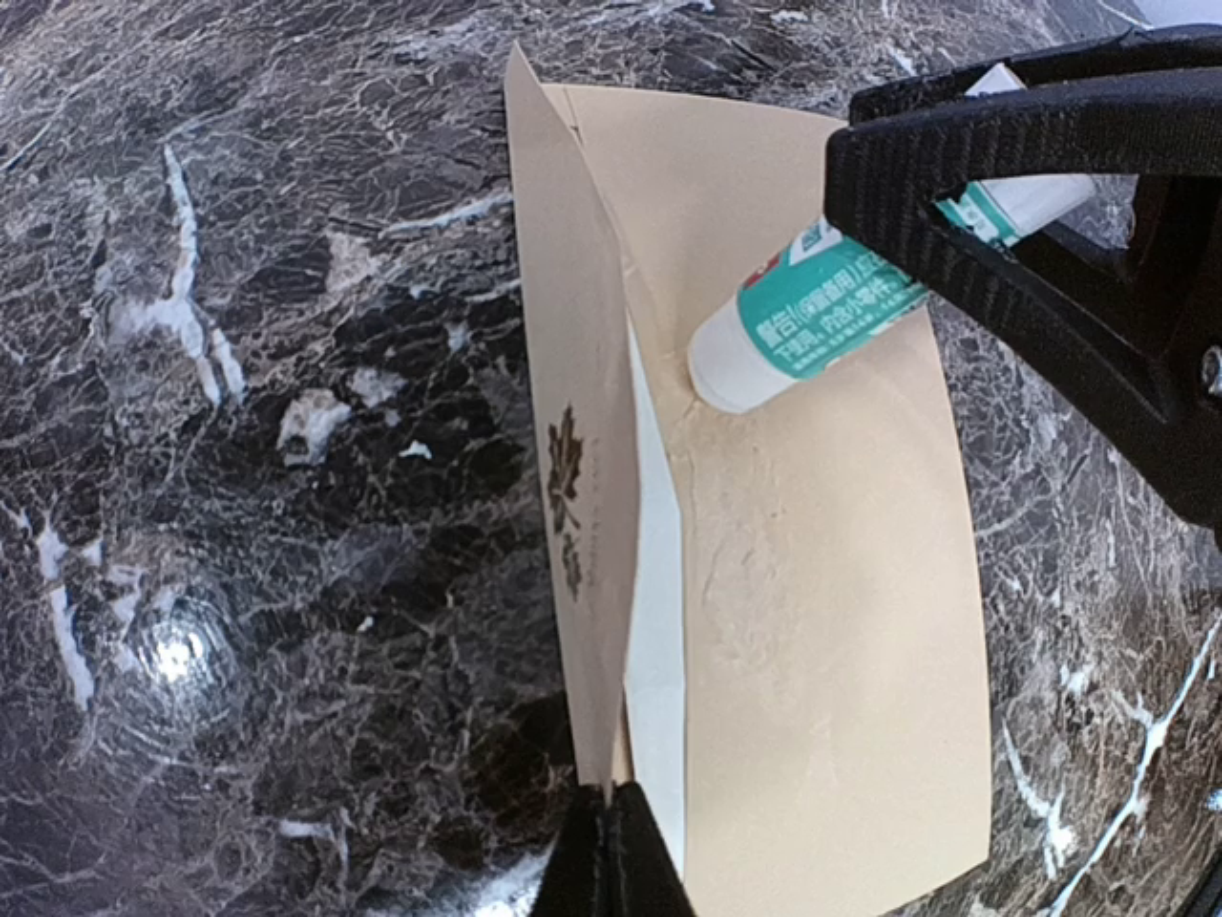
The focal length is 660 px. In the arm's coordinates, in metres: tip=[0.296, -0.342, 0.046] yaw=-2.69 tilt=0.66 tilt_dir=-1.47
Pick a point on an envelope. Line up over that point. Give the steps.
Envelope: pixel (766, 577)
Spot straight below the gripper: (569, 762)
Gap right in the picture ≈ 0.043 m
Gap up in the picture ≈ 0.037 m
Picture right, in the arm's axes = (cos(yaw), sin(yaw)) = (cos(-2.69), sin(-2.69)) = (-0.900, -0.436)
Picture up, in the arm's axes = (-sin(yaw), cos(yaw)) = (0.436, -0.900)
Move = gap right × picture right + gap up × picture up = 0.043 × (-0.900, -0.436) + 0.037 × (0.436, -0.900) = (-0.023, -0.052) m
Goal = tip + move = (0.296, -0.342) + (-0.023, -0.052) = (0.273, -0.394) m
Distance to move = √((-0.023)² + (-0.052)²) = 0.057 m
Already lined up (within 0.02 m)? 0.057 ≥ 0.02, so no
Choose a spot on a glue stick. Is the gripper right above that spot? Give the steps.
Glue stick: pixel (825, 295)
Spot straight below the gripper: (569, 762)
Gap right in the picture ≈ 0.035 m
Gap up in the picture ≈ 0.082 m
Picture right, in the arm's axes = (cos(yaw), sin(yaw)) = (cos(-2.69), sin(-2.69)) = (-0.900, -0.436)
Picture up, in the arm's axes = (-sin(yaw), cos(yaw)) = (0.436, -0.900)
Move = gap right × picture right + gap up × picture up = 0.035 × (-0.900, -0.436) + 0.082 × (0.436, -0.900) = (0.004, -0.089) m
Goal = tip + move = (0.296, -0.342) + (0.004, -0.089) = (0.300, -0.431) m
Distance to move = √(0.004² + (-0.089)²) = 0.089 m
Lined up (within 0.02 m)? 0.089 ≥ 0.02, so no
